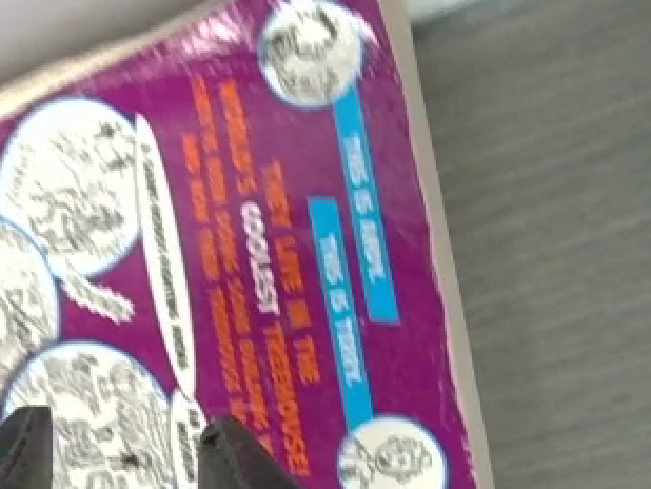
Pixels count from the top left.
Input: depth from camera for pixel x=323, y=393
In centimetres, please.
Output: 19.9 centimetres
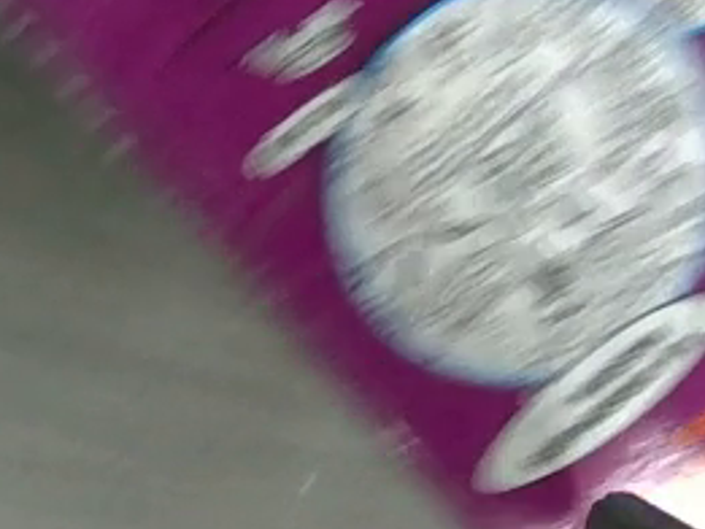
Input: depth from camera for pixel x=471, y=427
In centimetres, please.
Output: 15.8 centimetres
